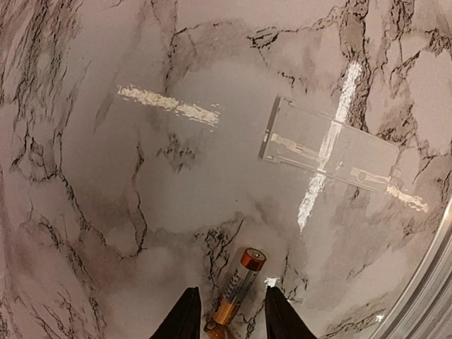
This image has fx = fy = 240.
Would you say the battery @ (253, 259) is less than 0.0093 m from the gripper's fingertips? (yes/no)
No
